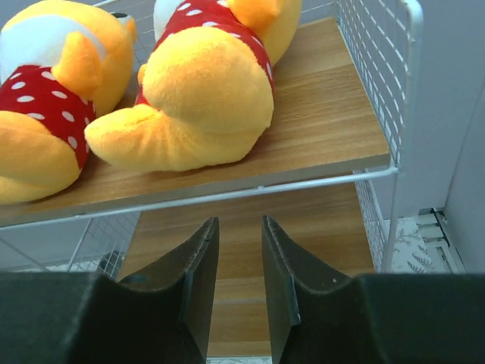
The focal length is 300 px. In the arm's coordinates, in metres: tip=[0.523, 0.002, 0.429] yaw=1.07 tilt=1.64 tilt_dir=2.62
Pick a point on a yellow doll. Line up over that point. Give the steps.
Yellow doll: at (66, 56)
Spot straight below the gripper: (240, 223)
Error right in the picture ≈ -0.095 m
Error up in the picture ≈ 0.101 m
Picture right, in the arm's axes = (cos(yaw), sin(yaw)) = (cos(1.07), sin(1.07)) = (0.480, 0.877)
Picture up, in the arm's axes = (-sin(yaw), cos(yaw)) = (-0.877, 0.480)
Move = error right × picture right + error up × picture up = -0.095 × (0.480, 0.877) + 0.101 × (-0.877, 0.480) = (-0.134, -0.035) m
Goal = tip + move = (0.523, 0.002) + (-0.134, -0.035) = (0.389, -0.033) m
Distance to move = √((-0.134)² + (-0.035)²) = 0.138 m
Lined up already (within 0.02 m)? 0.138 ≥ 0.02, so no
